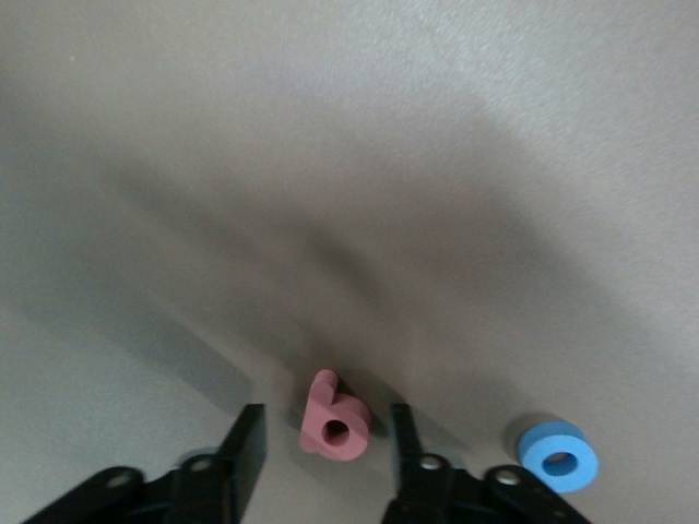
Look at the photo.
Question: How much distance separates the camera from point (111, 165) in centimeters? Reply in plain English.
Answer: The camera is separated from point (111, 165) by 14.0 cm.

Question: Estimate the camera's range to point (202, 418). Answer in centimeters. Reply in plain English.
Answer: The picture puts point (202, 418) at a depth of 16.8 cm.

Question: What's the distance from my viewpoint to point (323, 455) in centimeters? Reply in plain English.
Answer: Measured from the camera, point (323, 455) is 15.1 cm away.

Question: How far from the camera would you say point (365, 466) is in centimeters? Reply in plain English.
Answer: The picture puts point (365, 466) at a depth of 16.5 cm.

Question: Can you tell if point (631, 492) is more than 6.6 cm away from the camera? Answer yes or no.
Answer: yes

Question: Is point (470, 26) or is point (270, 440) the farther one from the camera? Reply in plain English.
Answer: Measured from the camera, the farther of point (470, 26) and point (270, 440) is point (270, 440).

